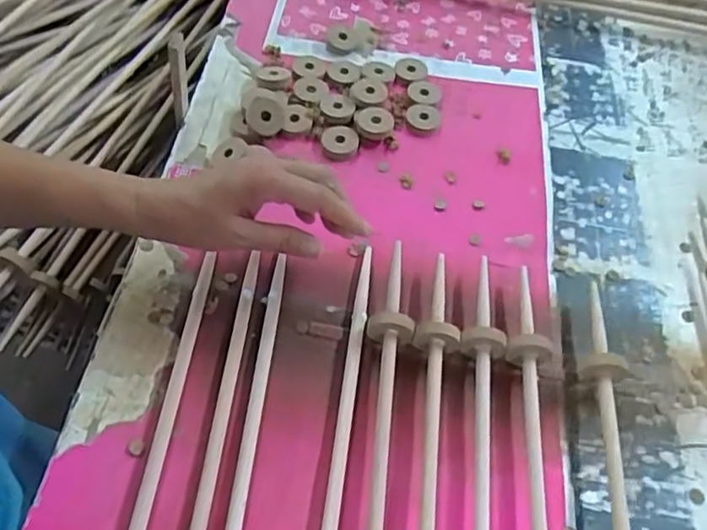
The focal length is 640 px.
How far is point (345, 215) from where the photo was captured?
468 millimetres

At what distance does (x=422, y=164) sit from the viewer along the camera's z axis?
1.972ft

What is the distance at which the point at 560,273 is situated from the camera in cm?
55.4

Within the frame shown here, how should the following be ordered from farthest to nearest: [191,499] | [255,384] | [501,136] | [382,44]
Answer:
[382,44]
[501,136]
[255,384]
[191,499]

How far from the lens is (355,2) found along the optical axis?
0.752m

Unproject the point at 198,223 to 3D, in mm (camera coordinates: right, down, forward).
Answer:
(-106, -29, 442)

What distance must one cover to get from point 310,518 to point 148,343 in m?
0.176

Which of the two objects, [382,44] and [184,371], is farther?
[382,44]

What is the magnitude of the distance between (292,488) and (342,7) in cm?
55.3

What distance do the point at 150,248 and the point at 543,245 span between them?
0.337 metres

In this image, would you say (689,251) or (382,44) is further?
(382,44)

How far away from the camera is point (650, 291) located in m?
0.551

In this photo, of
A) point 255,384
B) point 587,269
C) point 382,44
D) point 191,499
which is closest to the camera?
point 191,499

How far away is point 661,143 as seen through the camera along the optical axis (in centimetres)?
65.3

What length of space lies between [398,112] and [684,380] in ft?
1.152

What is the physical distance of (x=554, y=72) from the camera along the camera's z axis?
2.320 feet

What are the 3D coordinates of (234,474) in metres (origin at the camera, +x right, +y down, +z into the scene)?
(-0.080, 0.140, 0.430)

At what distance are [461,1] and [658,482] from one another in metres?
0.567

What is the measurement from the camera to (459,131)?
634 mm

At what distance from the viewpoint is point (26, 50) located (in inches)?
30.98

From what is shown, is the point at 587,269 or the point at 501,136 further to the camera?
the point at 501,136

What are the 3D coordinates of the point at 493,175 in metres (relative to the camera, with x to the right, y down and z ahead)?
(0.131, -0.083, 0.603)

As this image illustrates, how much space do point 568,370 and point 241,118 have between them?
0.367m
